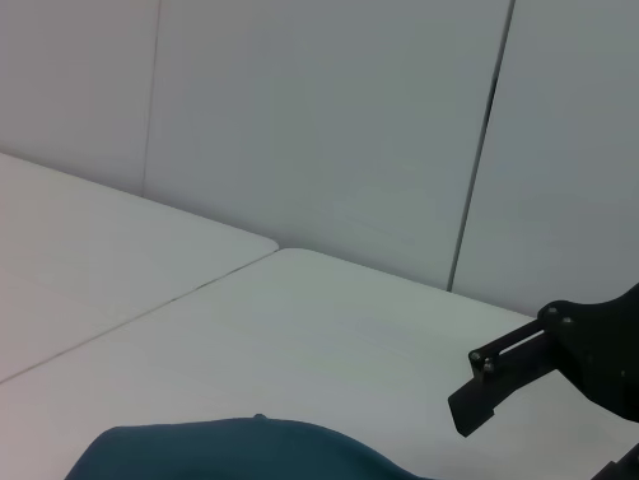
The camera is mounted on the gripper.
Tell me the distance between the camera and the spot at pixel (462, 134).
roughly 76.9 cm
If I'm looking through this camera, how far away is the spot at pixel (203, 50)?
roughly 86.4 cm
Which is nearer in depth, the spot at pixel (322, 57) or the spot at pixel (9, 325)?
the spot at pixel (9, 325)
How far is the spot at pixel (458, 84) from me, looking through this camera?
roughly 76.0 cm
